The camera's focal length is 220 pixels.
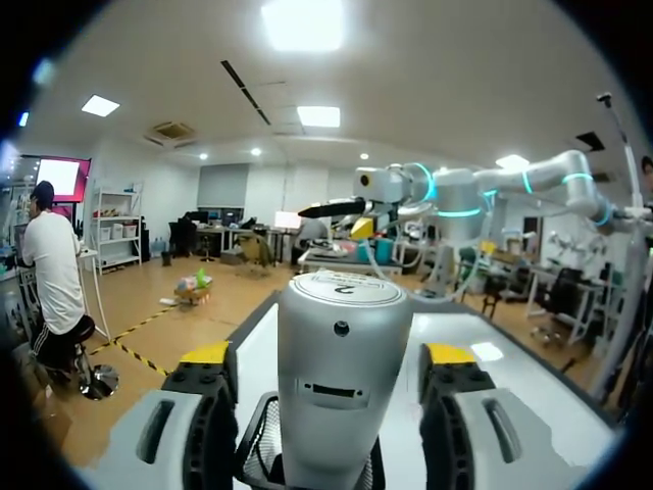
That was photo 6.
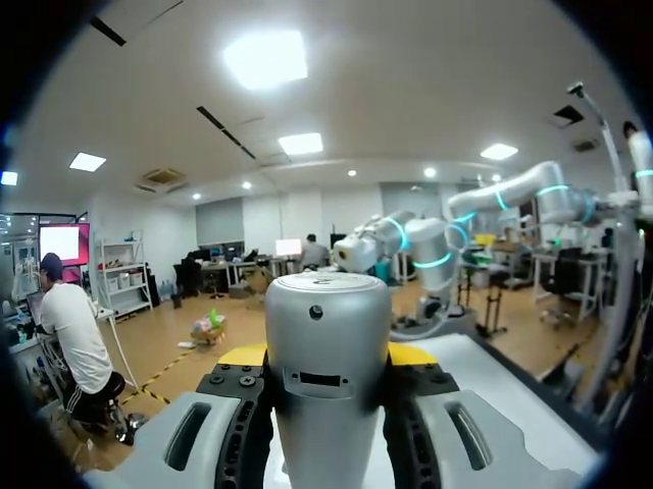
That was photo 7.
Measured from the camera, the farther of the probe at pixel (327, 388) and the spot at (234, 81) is the spot at (234, 81).
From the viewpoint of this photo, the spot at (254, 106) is 184 cm away.
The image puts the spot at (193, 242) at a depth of 511 cm.
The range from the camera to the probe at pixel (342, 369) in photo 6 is 6 cm.
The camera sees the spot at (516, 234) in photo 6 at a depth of 330 cm.
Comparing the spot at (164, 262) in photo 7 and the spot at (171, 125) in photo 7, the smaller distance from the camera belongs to the spot at (171, 125) in photo 7.
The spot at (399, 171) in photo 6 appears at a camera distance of 42 cm.
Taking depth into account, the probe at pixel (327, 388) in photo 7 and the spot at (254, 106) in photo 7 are 254 cm apart.
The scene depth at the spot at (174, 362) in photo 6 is 109 cm.
